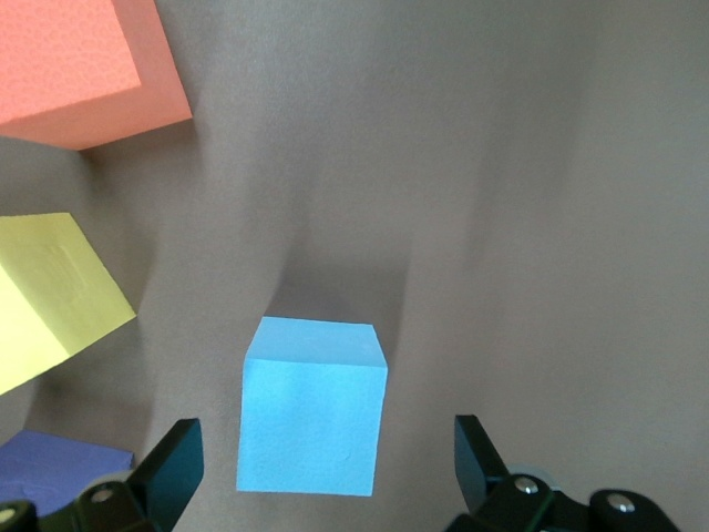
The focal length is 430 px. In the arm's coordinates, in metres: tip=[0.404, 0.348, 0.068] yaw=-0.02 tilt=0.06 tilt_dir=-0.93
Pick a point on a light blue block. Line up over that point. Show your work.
Light blue block: pixel (312, 405)
Going straight down, the gripper lands at: (329, 419)
Gap right in the image ≈ -0.006 m
Gap up in the image ≈ 0.006 m
Image right, in the arm's axes = (cos(yaw), sin(yaw)) = (cos(-0.02), sin(-0.02)) = (1.000, -0.020)
Image up, in the arm's axes = (-sin(yaw), cos(yaw)) = (0.020, 1.000)
Move = gap right · image right + gap up · image up = -0.006 · (1.000, -0.020) + 0.006 · (0.020, 1.000) = (-0.006, 0.006) m
Target = tip + move = (0.404, 0.348) + (-0.006, 0.006) = (0.398, 0.354) m
Length of the move = √((-0.006)² + 0.006²) = 0.008 m
Lined up before moving (within 0.02 m)? 0.008 < 0.02, so yes
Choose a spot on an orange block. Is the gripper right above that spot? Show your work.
Orange block: pixel (83, 67)
Going straight down, the gripper lands at: (329, 419)
Gap right in the image ≈ -0.082 m
Gap up in the image ≈ 0.131 m
Image right, in the arm's axes = (cos(yaw), sin(yaw)) = (cos(-0.02), sin(-0.02)) = (1.000, -0.020)
Image up, in the arm's axes = (-sin(yaw), cos(yaw)) = (0.020, 1.000)
Move = gap right · image right + gap up · image up = -0.082 · (1.000, -0.020) + 0.131 · (0.020, 1.000) = (-0.079, 0.133) m
Target = tip + move = (0.404, 0.348) + (-0.079, 0.133) = (0.325, 0.481) m
Length of the move = √((-0.079)² + 0.133²) = 0.155 m
Lined up (within 0.02 m)? 0.155 ≥ 0.02, so no
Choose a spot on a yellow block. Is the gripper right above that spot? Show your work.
Yellow block: pixel (50, 294)
Going straight down, the gripper lands at: (329, 419)
Gap right in the image ≈ -0.113 m
Gap up in the image ≈ 0.048 m
Image right, in the arm's axes = (cos(yaw), sin(yaw)) = (cos(-0.02), sin(-0.02)) = (1.000, -0.020)
Image up, in the arm's axes = (-sin(yaw), cos(yaw)) = (0.020, 1.000)
Move = gap right · image right + gap up · image up = -0.113 · (1.000, -0.020) + 0.048 · (0.020, 1.000) = (-0.112, 0.050) m
Target = tip + move = (0.404, 0.348) + (-0.112, 0.050) = (0.292, 0.398) m
Length of the move = √((-0.112)² + 0.050²) = 0.123 m
Lined up (within 0.02 m)? 0.123 ≥ 0.02, so no
